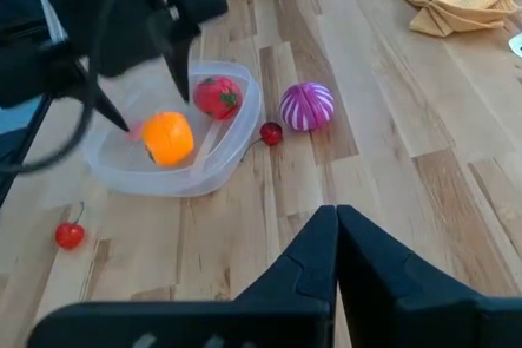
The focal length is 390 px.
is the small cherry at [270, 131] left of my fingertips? Yes.
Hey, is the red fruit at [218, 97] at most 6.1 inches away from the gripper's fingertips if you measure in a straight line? No.
